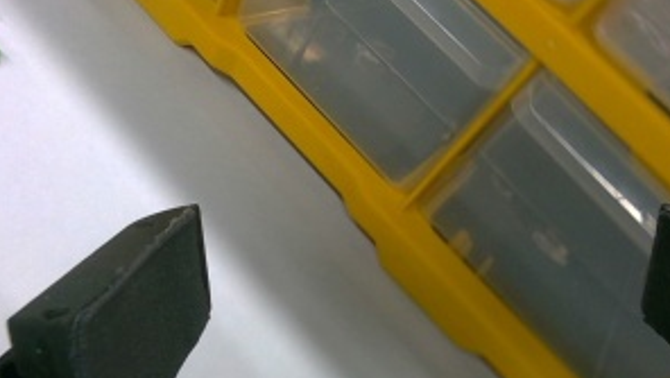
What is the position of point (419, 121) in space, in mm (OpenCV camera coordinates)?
(33, -26, 188)

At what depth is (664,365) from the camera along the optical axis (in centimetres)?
16.3

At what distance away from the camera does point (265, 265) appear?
190 mm

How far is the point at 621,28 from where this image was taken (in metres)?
0.130

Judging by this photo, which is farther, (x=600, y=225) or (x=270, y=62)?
(x=270, y=62)

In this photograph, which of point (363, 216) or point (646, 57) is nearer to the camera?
point (646, 57)

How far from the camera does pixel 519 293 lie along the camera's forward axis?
7.49 inches

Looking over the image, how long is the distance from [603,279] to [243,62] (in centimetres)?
17.1

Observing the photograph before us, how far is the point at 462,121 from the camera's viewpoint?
0.571ft

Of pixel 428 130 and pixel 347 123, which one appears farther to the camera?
pixel 347 123

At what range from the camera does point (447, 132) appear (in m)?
0.181

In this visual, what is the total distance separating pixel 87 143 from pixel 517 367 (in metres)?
0.184

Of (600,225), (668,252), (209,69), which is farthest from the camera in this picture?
(209,69)

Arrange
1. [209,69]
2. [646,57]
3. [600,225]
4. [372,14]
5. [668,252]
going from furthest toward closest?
1. [209,69]
2. [372,14]
3. [600,225]
4. [646,57]
5. [668,252]

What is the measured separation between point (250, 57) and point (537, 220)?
0.139 metres

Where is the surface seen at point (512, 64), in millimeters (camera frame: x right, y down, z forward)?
(55, -39, 148)

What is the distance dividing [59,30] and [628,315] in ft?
0.823

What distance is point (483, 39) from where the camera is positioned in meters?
0.151

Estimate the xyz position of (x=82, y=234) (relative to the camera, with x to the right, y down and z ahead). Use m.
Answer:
(-0.082, 0.015, 0.170)

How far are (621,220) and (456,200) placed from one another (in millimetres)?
65

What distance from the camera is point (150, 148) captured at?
0.201 meters

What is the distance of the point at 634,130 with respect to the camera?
0.432ft
